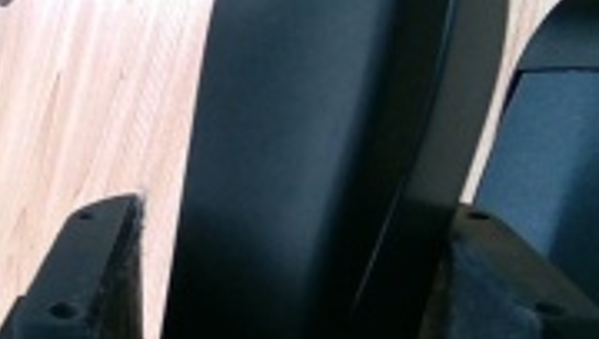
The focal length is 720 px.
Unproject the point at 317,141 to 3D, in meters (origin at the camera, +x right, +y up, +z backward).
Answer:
(0.002, 0.003, -0.073)

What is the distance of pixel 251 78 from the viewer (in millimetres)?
79

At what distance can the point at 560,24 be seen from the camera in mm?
165

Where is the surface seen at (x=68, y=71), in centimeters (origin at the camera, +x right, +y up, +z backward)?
(-11.5, 4.9, -35.1)

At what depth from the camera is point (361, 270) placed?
0.072 m

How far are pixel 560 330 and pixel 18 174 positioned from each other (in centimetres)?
34.5

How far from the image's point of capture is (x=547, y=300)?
0.245 ft

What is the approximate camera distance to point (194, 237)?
0.080 m

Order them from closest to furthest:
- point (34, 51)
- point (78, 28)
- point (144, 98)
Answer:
point (144, 98) → point (78, 28) → point (34, 51)

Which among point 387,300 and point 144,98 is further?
point 144,98

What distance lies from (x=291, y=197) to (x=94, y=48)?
0.288 metres

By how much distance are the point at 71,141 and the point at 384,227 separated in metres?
0.288

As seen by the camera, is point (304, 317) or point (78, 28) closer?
point (304, 317)

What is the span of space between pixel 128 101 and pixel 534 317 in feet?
0.845

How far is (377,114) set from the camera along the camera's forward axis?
81mm

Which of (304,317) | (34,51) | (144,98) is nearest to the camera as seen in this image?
(304,317)

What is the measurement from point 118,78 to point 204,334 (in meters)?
0.255

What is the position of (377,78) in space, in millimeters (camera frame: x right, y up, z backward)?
(8, 10, -84)

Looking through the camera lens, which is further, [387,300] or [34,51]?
[34,51]

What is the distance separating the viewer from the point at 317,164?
2.83 inches

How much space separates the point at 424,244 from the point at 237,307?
2.1cm

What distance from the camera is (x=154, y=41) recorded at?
301mm

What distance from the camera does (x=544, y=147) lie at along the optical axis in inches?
6.29
